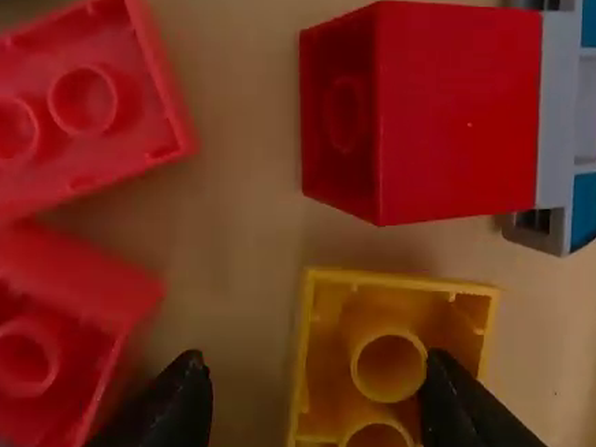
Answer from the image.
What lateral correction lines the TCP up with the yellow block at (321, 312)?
Right 2 mm.

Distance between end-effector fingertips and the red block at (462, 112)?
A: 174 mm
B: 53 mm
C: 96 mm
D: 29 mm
B: 53 mm

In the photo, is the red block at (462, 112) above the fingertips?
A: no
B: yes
B: yes

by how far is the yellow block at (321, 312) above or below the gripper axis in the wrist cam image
Up 7 mm.

